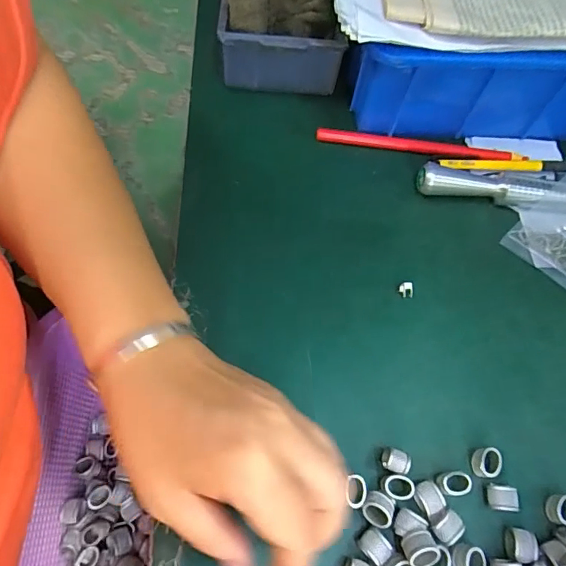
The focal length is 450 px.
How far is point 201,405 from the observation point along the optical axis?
0.190 metres

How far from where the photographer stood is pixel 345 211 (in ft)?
1.086

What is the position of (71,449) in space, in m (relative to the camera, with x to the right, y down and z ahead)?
(-0.155, 0.122, 0.332)

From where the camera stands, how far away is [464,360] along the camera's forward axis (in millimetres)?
289

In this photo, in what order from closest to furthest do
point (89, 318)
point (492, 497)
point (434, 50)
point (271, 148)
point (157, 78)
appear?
point (89, 318), point (492, 497), point (434, 50), point (271, 148), point (157, 78)

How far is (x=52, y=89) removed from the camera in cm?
24.9

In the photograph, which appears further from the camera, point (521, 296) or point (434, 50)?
point (521, 296)

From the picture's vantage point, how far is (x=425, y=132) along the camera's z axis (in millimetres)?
355

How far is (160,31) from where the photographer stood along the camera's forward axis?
1515 mm

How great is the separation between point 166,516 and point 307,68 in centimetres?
31.2

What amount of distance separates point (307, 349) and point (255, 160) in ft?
0.488

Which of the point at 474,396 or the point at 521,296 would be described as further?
the point at 521,296

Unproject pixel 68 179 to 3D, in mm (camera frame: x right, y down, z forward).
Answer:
(-115, -55, 242)

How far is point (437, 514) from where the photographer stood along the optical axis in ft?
0.812

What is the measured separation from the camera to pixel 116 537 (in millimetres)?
318

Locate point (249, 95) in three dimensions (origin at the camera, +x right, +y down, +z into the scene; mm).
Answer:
(-28, -152, 368)

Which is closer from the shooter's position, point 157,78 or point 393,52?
point 393,52

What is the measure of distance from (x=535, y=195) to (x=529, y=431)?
0.546 ft

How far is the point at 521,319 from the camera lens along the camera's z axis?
30.0 cm

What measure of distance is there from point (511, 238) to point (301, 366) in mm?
182

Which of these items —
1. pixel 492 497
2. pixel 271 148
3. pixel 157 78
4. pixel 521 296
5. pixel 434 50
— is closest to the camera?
pixel 492 497

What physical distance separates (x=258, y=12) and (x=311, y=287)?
0.652 ft

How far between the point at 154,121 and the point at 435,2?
46.16 inches
